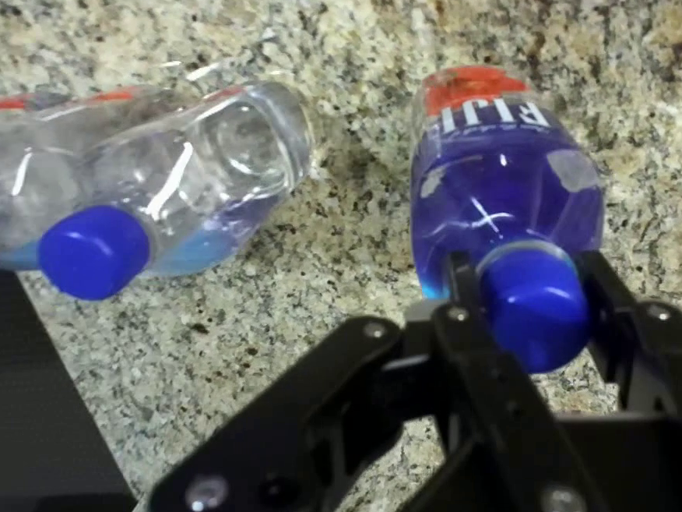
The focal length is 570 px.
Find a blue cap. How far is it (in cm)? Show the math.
Position in the image: (95, 250)
Opposite edges: (67, 217), (122, 288)
Size in pixels = √((122 - 67)² + (288 - 217)²) = 90 px
Actual size ≈ 3.0 cm
Depth = focal length · actual size / size in pixels = 570 · 3.0 / 90 = 19.0 cm
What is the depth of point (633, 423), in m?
0.10
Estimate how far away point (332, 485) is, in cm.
10.3
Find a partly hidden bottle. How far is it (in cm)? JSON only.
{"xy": [5, 145], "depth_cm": 23.5}
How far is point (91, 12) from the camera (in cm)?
33.7
